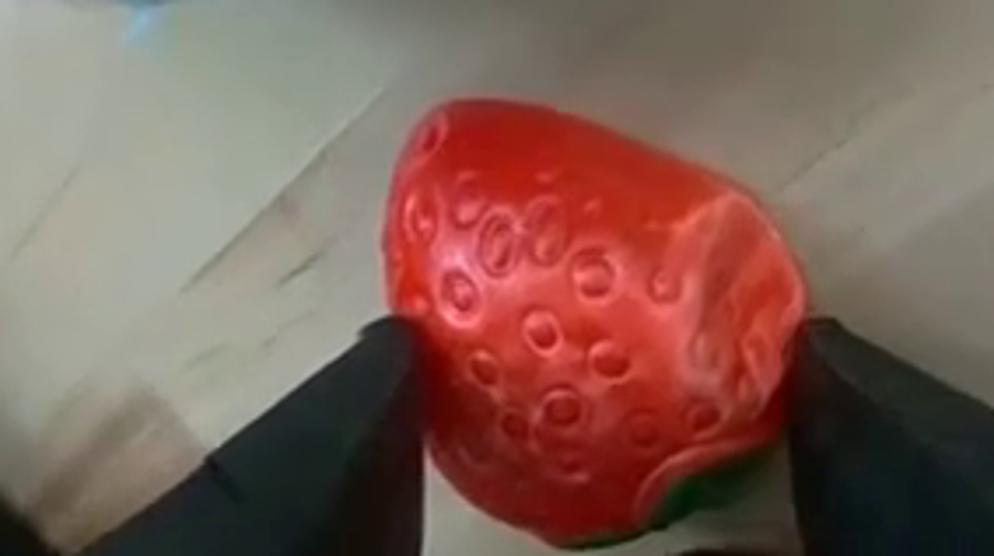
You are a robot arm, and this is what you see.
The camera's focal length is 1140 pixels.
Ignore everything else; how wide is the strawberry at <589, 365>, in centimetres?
about 3.7 centimetres

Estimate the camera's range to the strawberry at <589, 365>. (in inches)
about 3.8 inches

